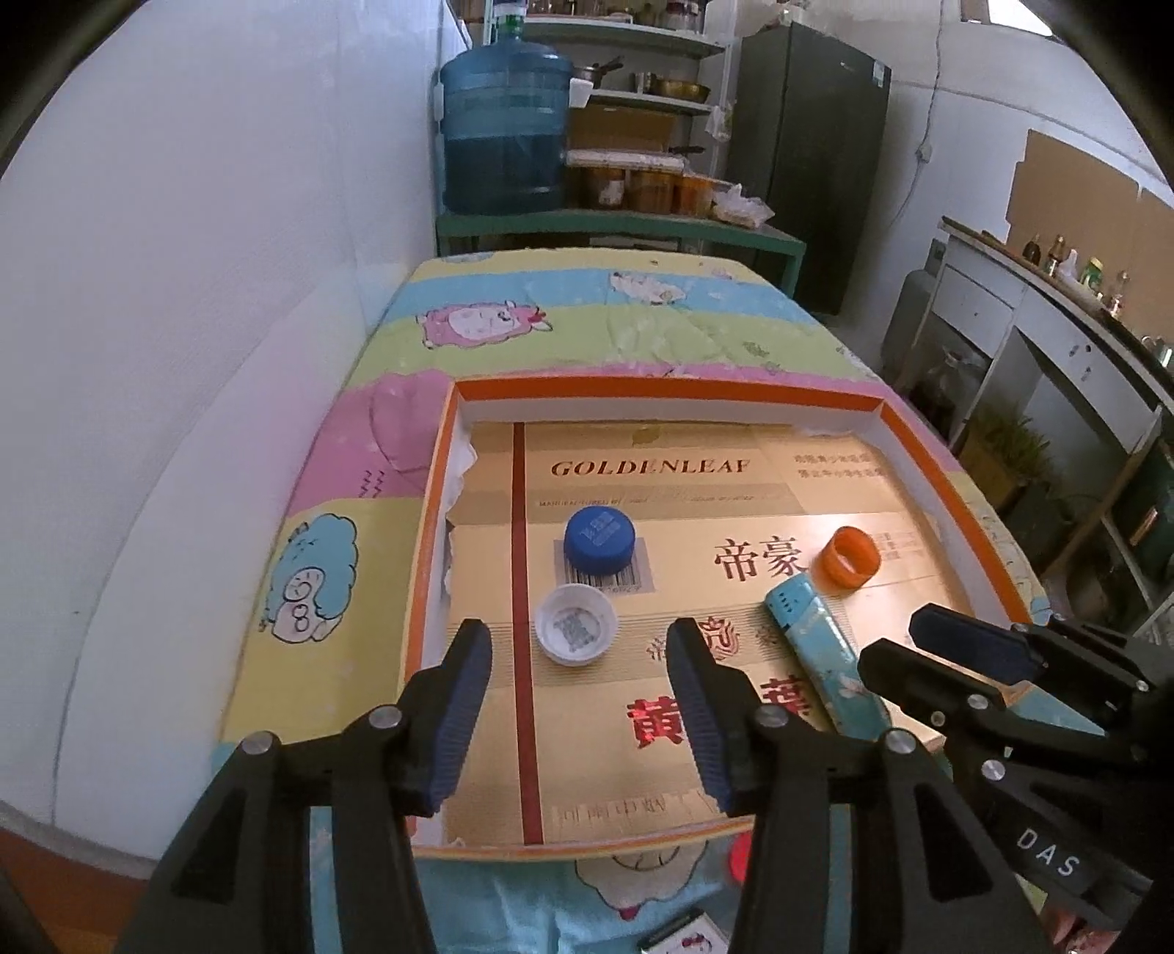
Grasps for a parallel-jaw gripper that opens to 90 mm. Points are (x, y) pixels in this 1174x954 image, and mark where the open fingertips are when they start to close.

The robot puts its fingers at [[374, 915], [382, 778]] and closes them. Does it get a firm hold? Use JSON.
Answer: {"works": false, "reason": "misses"}

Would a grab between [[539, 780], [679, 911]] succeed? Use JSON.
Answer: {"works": true}

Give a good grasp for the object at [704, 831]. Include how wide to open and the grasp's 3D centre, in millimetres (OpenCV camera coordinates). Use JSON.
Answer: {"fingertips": [[579, 812], [587, 889]], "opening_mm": 27, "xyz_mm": [1, 105, 111]}

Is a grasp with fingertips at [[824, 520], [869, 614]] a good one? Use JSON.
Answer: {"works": true}

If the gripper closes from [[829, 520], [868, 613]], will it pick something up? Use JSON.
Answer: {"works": true}

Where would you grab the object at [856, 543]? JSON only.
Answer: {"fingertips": [[809, 534], [884, 596]]}

